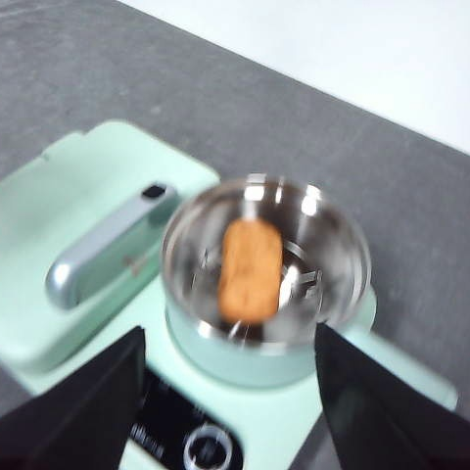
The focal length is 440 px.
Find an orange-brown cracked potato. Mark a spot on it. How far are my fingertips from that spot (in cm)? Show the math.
Where the fingertips would meet: at (232, 339), depth ≈ 12.3 cm
Orange-brown cracked potato: at (248, 293), depth ≈ 31.3 cm
Forward = object depth − fingertip depth = 31.3 − 12.3 = 19.0 cm
Right of the fingertips ≈ 1.3 cm
Down from the fingertips ≈ 1.3 cm
Distance = √(forward² + right² + down²) = √(19.0² + 1.3² + 1.3²) = 19.1 cm
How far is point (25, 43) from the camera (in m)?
0.723
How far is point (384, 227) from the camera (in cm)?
52.9
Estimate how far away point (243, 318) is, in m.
0.315
